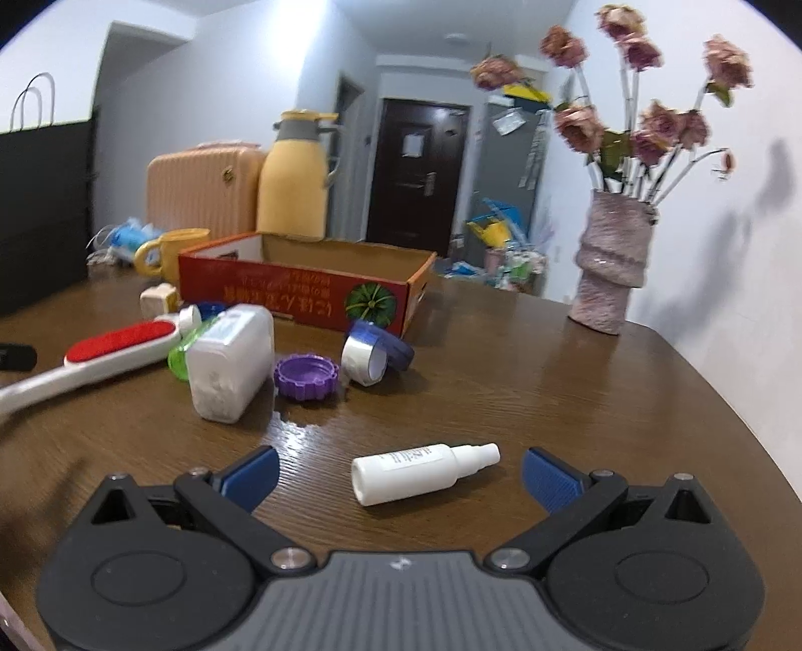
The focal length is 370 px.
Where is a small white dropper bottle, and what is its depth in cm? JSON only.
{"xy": [394, 475], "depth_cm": 20.4}
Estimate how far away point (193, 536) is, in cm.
5.5
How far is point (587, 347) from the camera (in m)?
0.51
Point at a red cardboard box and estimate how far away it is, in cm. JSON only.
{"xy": [327, 283], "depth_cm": 40.5}
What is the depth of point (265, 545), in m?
0.06
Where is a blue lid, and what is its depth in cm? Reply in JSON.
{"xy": [399, 353], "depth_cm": 32.4}
